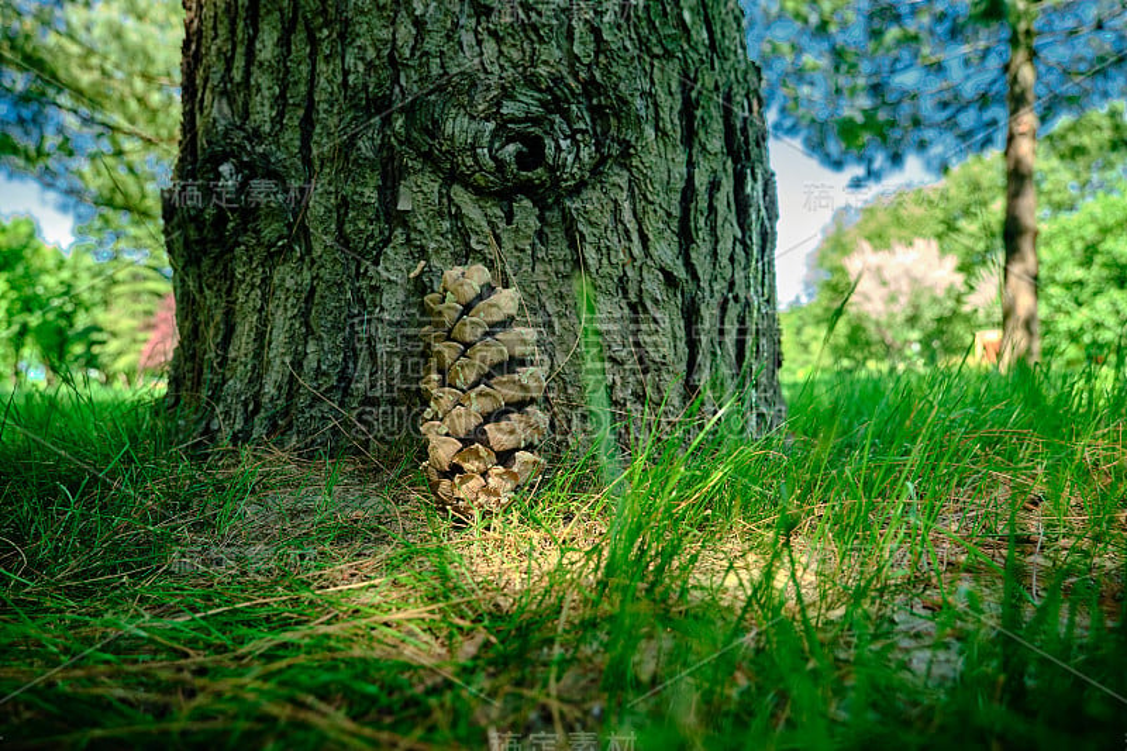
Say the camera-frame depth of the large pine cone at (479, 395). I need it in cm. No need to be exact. The camera sees the large pine cone at (479, 395) at a depth of 39 centimeters.
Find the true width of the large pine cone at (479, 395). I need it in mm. In reality, the large pine cone at (479, 395) is 68 millimeters wide.
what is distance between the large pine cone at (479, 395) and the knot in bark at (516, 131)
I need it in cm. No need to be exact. The direct distance between the large pine cone at (479, 395) and the knot in bark at (516, 131) works out to 18 centimeters.
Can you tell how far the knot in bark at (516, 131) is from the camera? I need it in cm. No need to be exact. The knot in bark at (516, 131) is at a depth of 44 centimeters.
